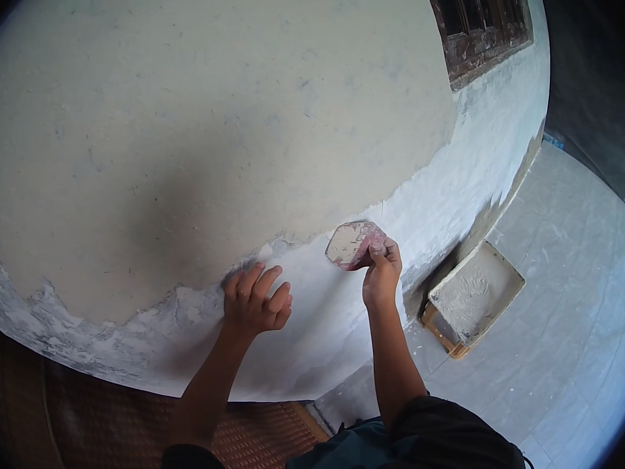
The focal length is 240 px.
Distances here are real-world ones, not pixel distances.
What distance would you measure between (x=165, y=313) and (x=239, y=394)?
1.671 ft

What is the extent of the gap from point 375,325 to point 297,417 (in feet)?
3.580

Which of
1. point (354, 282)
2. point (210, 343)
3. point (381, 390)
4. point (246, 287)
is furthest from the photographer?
point (354, 282)

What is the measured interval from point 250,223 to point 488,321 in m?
0.943

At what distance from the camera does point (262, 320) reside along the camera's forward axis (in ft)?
1.094

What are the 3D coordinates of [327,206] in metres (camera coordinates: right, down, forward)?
(0.023, -0.041, 0.358)

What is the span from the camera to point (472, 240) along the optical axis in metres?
1.064

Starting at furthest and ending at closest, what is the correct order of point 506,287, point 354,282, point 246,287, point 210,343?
point 506,287 > point 354,282 > point 210,343 > point 246,287

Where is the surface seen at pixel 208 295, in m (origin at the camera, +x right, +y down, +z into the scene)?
(-0.154, 0.091, 0.325)

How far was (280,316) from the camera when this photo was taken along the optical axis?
13.47 inches

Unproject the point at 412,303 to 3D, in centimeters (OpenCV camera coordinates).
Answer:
(46.5, 31.6, 100.8)

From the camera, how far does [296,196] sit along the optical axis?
31.5 cm

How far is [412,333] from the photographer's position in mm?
1196

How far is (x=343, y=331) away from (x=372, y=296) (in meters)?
0.379

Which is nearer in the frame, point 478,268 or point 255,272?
point 255,272

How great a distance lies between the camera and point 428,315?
3.556 feet

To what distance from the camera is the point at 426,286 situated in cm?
98.2

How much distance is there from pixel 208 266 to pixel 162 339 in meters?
0.175

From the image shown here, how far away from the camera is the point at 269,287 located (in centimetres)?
30.0

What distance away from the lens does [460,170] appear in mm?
549

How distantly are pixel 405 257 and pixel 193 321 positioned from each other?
0.541 m

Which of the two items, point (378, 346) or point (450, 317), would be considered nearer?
point (378, 346)
